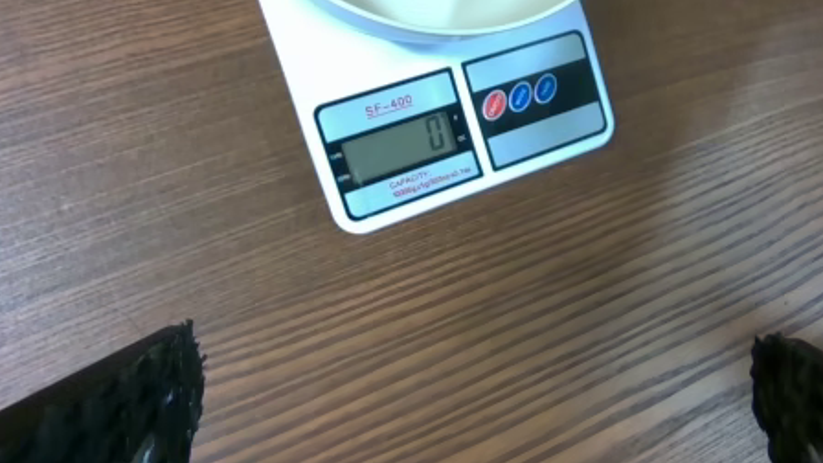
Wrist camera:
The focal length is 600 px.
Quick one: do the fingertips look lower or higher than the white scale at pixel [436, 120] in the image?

lower

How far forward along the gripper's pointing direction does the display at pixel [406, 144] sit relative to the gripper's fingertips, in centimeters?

18.4 cm

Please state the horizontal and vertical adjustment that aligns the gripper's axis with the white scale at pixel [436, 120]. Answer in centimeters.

2.7 cm left, 4.0 cm down

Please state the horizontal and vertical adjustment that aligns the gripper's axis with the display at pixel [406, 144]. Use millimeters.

40 mm left, 49 mm down

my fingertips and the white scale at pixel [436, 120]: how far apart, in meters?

0.199 m

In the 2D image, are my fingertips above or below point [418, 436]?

above

